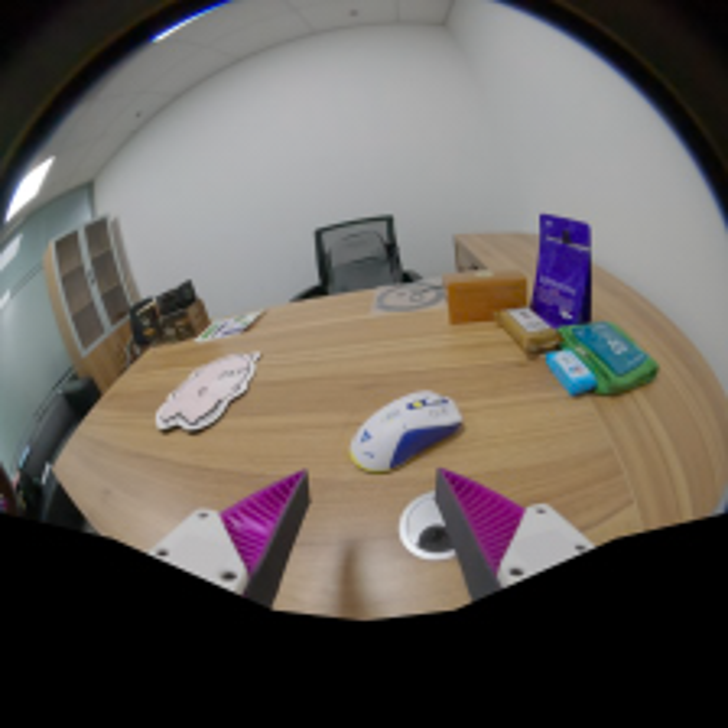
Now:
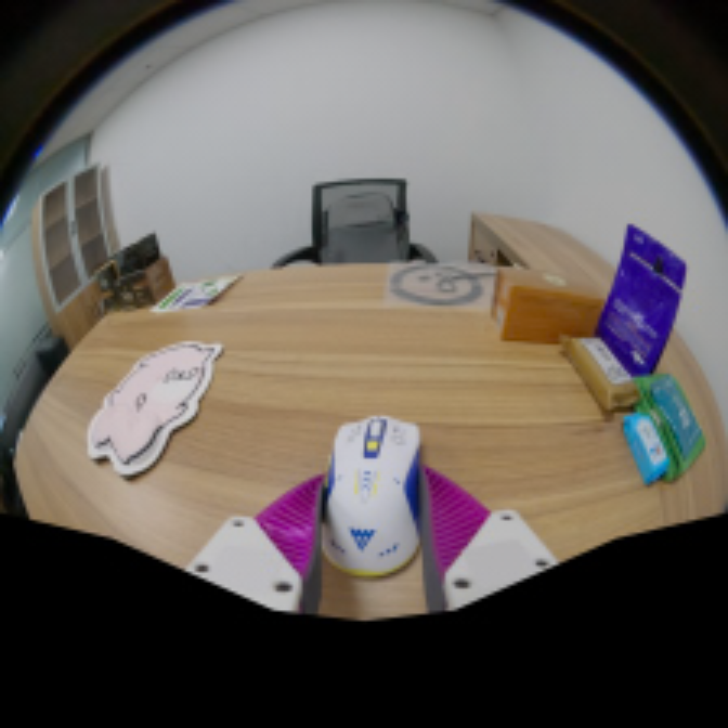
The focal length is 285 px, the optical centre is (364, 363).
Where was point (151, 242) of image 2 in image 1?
[187, 287]
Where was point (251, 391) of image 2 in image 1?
[284, 373]
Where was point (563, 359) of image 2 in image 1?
[499, 328]
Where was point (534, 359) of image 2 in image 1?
[474, 331]
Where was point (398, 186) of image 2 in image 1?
[386, 222]
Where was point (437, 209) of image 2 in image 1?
[426, 237]
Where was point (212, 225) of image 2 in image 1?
[228, 273]
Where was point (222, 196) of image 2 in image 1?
[234, 246]
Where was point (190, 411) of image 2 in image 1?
[242, 388]
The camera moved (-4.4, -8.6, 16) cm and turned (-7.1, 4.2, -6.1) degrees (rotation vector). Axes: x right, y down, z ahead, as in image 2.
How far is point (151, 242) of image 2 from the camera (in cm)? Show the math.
In image 1: (187, 287)
Lens distortion: too large to triangulate
Estimated depth ≈ 48.3 cm
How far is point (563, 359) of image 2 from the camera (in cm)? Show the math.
In image 1: (499, 328)
Lens distortion: too large to triangulate
Estimated depth ≈ 29.0 cm
